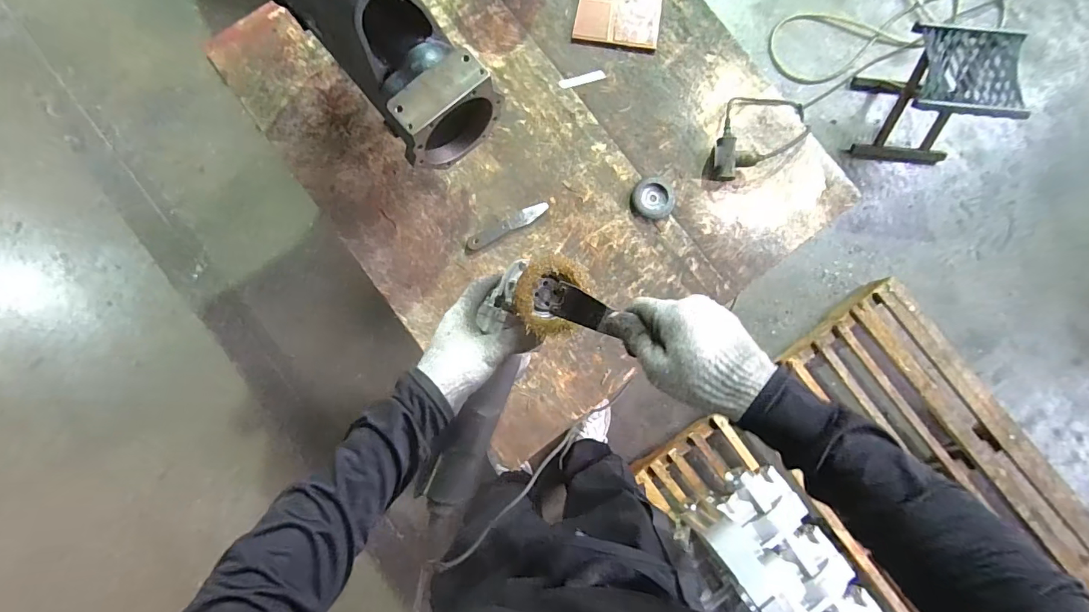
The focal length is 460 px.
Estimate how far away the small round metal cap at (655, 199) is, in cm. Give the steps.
Edges: (630, 199), (674, 199)
Physical size: about 9.2 cm
Apparent size = 674 - 630 = 44 px
Depth = focal length * physical size / apparent size = 460 * 9.2 / 44 = 96.2 cm
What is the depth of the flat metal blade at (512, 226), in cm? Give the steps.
Edges: (465, 248), (548, 204)
Physical size: about 19.1 cm
Apparent size = sqrt((548 - 465)^2 + (248 - 204)^2) = 94 px
Depth = focal length * physical size / apparent size = 460 * 19.1 / 94 = 93.5 cm
